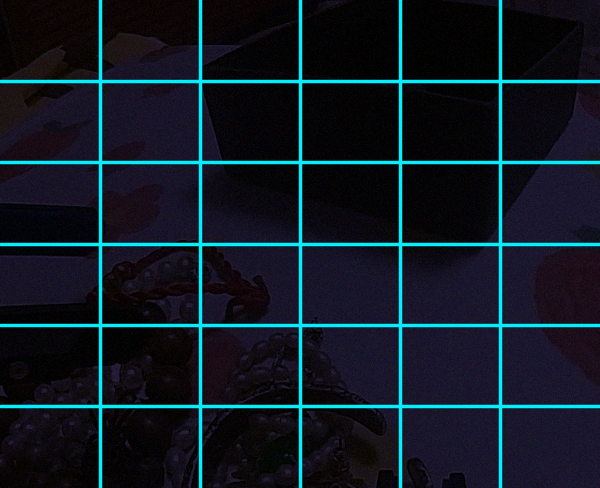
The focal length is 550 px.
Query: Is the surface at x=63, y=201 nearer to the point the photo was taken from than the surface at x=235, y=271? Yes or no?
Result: No.
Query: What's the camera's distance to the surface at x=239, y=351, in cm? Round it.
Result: 17 centimeters.
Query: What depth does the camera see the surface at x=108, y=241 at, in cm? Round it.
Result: 24 centimeters.
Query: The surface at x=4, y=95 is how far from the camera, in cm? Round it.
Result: 64 centimeters.
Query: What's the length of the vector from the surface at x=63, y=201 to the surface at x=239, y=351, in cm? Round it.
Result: 17 centimeters.
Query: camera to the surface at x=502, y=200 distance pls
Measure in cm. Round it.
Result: 19 centimeters.
